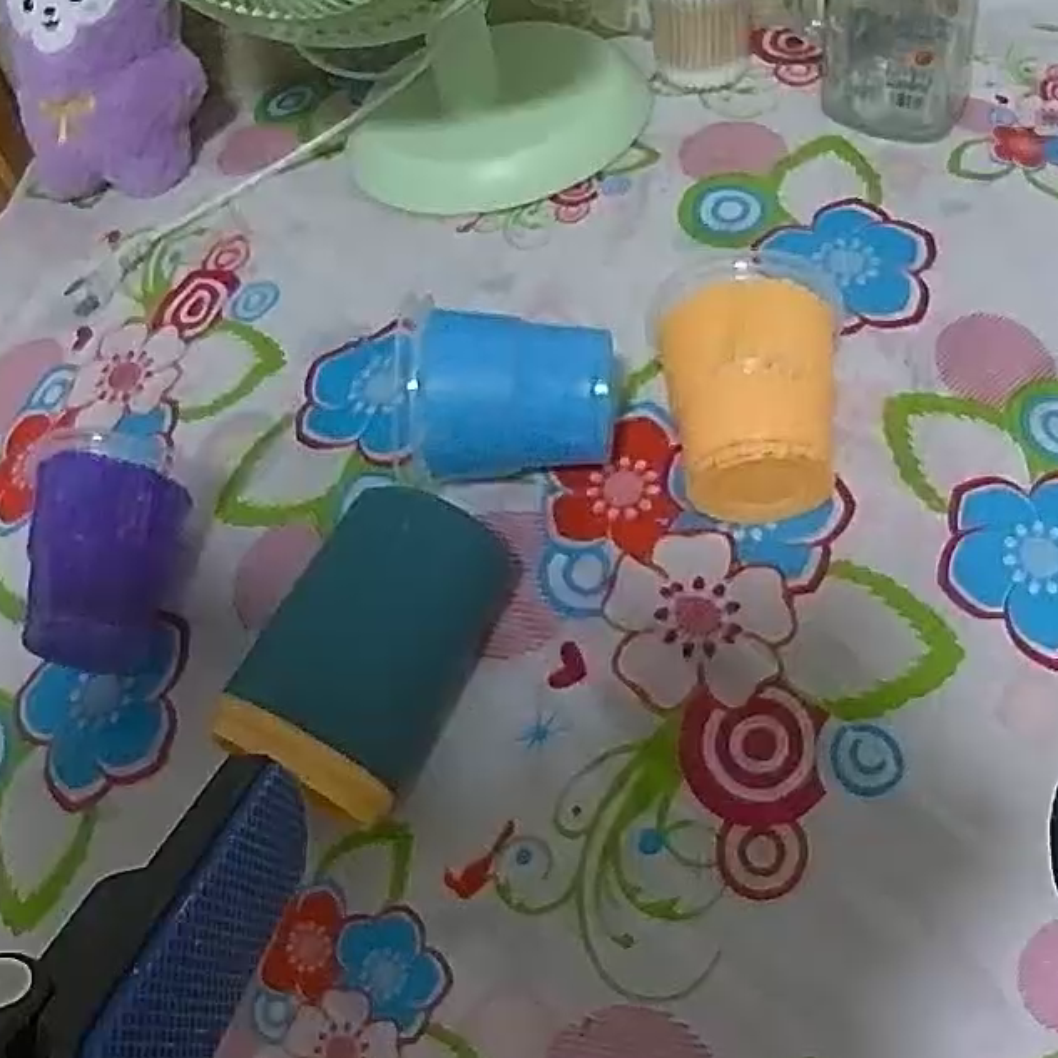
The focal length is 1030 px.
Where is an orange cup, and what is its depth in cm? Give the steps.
Pixel: (744, 336)
Edges: (667, 389), (833, 389)
Size in the image = 833 - 667 = 166 px
Real size ≈ 6.0 cm
Depth = focal length · real size / size in the image = 1030 · 6.0 / 166 = 37.2 cm
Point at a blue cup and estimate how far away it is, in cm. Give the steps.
Pixel: (502, 396)
Edges: (410, 392), (617, 392)
Size in the image = 617 - 410 = 207 px
Real size ≈ 7.6 cm
Depth = focal length · real size / size in the image = 1030 · 7.6 / 207 = 37.8 cm
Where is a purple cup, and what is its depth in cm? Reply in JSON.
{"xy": [112, 517], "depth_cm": 34.8}
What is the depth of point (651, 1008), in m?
0.291
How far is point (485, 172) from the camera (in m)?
0.511
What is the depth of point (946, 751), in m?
0.333
